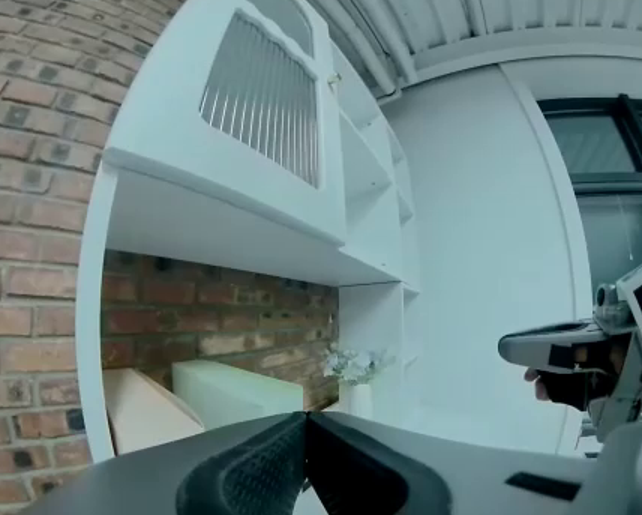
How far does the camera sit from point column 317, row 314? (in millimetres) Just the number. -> 789
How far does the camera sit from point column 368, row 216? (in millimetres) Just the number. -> 758
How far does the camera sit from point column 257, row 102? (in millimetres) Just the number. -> 241
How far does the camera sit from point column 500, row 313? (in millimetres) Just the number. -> 890
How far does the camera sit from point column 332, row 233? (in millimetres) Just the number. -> 309
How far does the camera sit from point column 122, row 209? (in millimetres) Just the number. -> 174
